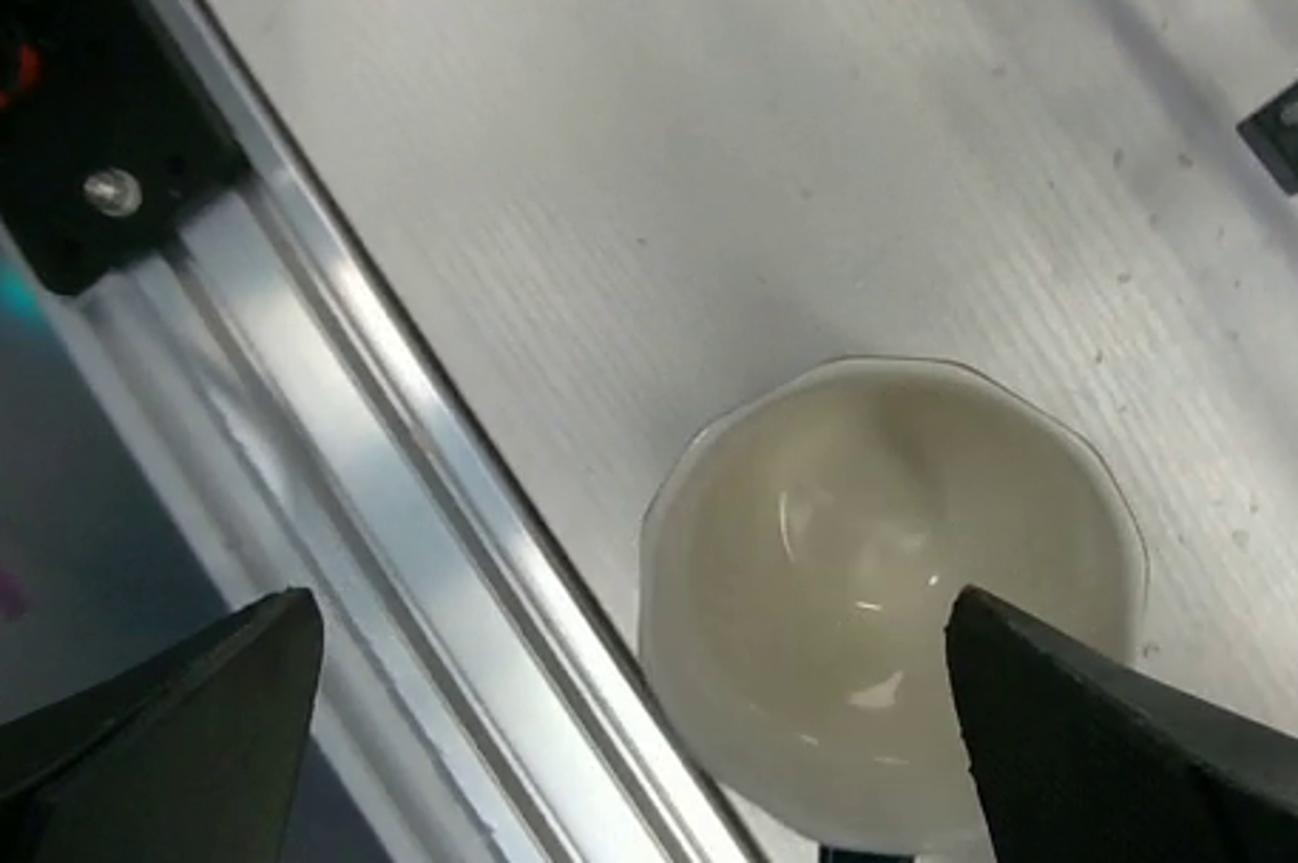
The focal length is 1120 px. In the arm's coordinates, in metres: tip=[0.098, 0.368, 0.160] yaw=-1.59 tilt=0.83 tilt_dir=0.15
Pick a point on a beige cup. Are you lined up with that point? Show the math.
Beige cup: pixel (819, 529)
Where the gripper would land if it went straight down: (674, 537)
Gap right in the image ≈ 0.023 m
Gap up in the image ≈ -0.012 m
Image right, in the arm's axes = (cos(yaw), sin(yaw)) = (cos(-1.59), sin(-1.59)) = (-0.019, -1.000)
Image up, in the arm's axes = (-sin(yaw), cos(yaw)) = (1.000, -0.019)
Move = gap right × image right + gap up × image up = 0.023 × (-0.019, -1.000) + (-0.012) × (1.000, -0.019) = (-0.012, -0.023) m
Goal = tip + move = (0.098, 0.368) + (-0.012, -0.023) = (0.086, 0.345) m
Distance to move = √((-0.012)² + (-0.023)²) = 0.026 m
Lined up (within 0.02 m)? 0.026 ≥ 0.02, so no
